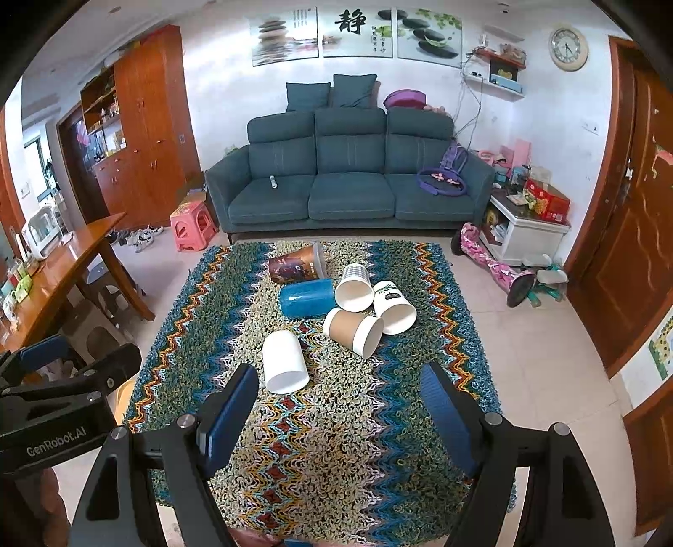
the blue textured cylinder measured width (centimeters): 6.4
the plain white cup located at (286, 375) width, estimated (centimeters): 6.1
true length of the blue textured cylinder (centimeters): 10.0
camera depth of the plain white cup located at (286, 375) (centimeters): 35.0
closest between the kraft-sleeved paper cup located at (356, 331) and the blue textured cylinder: kraft-sleeved paper cup
